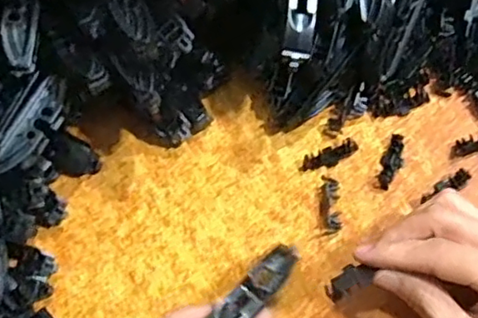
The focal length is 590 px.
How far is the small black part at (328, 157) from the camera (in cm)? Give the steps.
Endpoints: (299, 170), (358, 145)
Physical size: about 3.9 cm
Apparent size = sqrt((358 - 299)^2 + (170 - 145)^2) = 64 px
Distance = focal length * physical size / apparent size = 590 * 3.9 / 64 = 36.0 cm
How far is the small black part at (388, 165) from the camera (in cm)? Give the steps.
Endpoints: (403, 137), (378, 187)
Physical size: about 3.4 cm
Apparent size = sqrt((403 - 378)^2 + (187 - 137)^2) = 56 px
Distance = focal length * physical size / apparent size = 590 * 3.4 / 56 = 35.8 cm
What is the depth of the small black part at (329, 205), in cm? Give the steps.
Endpoints: (327, 177), (331, 233)
Physical size: about 3.4 cm
Apparent size = sqrt((331 - 327)^2 + (233 - 177)^2) = 56 px
Distance = focal length * physical size / apparent size = 590 * 3.4 / 56 = 35.8 cm
